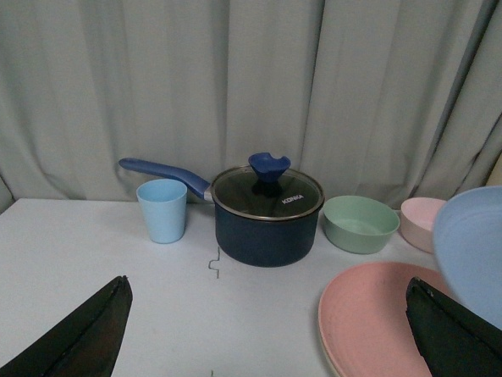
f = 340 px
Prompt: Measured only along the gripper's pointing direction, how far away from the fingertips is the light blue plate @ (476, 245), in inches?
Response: 7.8in

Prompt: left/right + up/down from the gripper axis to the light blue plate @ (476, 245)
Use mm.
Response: right 240mm / down 132mm

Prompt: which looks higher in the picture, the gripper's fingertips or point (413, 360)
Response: the gripper's fingertips

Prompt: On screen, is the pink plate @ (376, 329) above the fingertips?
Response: no

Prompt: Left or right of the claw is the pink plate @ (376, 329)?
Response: right

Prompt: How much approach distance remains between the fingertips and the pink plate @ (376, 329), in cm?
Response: 19.4cm

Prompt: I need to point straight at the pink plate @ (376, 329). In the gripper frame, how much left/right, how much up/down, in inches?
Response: right 6.4in / down 10.0in

